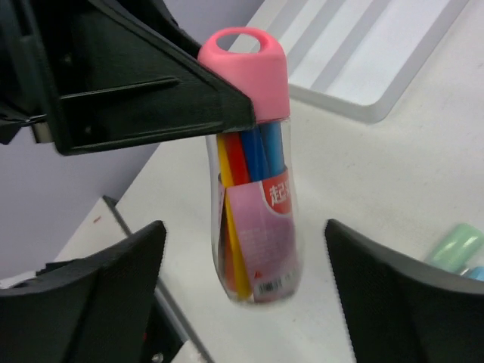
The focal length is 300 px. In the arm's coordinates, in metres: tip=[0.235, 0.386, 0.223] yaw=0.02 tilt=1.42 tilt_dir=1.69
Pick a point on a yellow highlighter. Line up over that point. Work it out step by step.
Yellow highlighter: pixel (243, 285)
Spot straight below the gripper: (245, 222)
Gap right in the picture ≈ -0.006 m
Gap up in the picture ≈ -0.029 m
Picture right, in the arm's axes = (cos(yaw), sin(yaw)) = (cos(0.02), sin(0.02)) = (1.000, 0.020)
Picture up, in the arm's axes = (-sin(yaw), cos(yaw)) = (-0.020, 1.000)
Move = gap right × picture right + gap up × picture up = -0.006 × (1.000, 0.020) + (-0.029) × (-0.020, 1.000) = (-0.005, -0.029) m
Target = tip + move = (0.235, 0.386) + (-0.005, -0.029) = (0.230, 0.357) m
Length of the move = √((-0.005)² + (-0.029)²) = 0.029 m
Lined up to begin with (within 0.02 m)? 0.029 ≥ 0.02, so no
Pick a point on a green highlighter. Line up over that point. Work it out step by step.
Green highlighter: pixel (451, 255)
Spot straight below the gripper: (245, 222)
Gap right in the picture ≈ 0.088 m
Gap up in the picture ≈ 0.022 m (as if seen from straight overhead; perspective puts the point's pixel below the landing spot)
Picture right, in the arm's axes = (cos(yaw), sin(yaw)) = (cos(0.02), sin(0.02)) = (1.000, 0.020)
Picture up, in the arm's axes = (-sin(yaw), cos(yaw)) = (-0.020, 1.000)
Move = gap right × picture right + gap up × picture up = 0.088 × (1.000, 0.020) + 0.022 × (-0.020, 1.000) = (0.088, 0.024) m
Target = tip + move = (0.235, 0.386) + (0.088, 0.024) = (0.323, 0.410) m
Length of the move = √(0.088² + 0.024²) = 0.091 m
Lined up to begin with (within 0.02 m)? 0.091 ≥ 0.02, so no
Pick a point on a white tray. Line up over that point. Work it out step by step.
White tray: pixel (355, 52)
Spot straight below the gripper: (245, 222)
Gap right in the picture ≈ 0.056 m
Gap up in the picture ≈ 0.321 m
Picture right, in the arm's axes = (cos(yaw), sin(yaw)) = (cos(0.02), sin(0.02)) = (1.000, 0.020)
Picture up, in the arm's axes = (-sin(yaw), cos(yaw)) = (-0.020, 1.000)
Move = gap right × picture right + gap up × picture up = 0.056 × (1.000, 0.020) + 0.321 × (-0.020, 1.000) = (0.050, 0.322) m
Target = tip + move = (0.235, 0.386) + (0.050, 0.322) = (0.285, 0.708) m
Length of the move = √(0.050² + 0.322²) = 0.326 m
Lined up to begin with (within 0.02 m)? 0.326 ≥ 0.02, so no
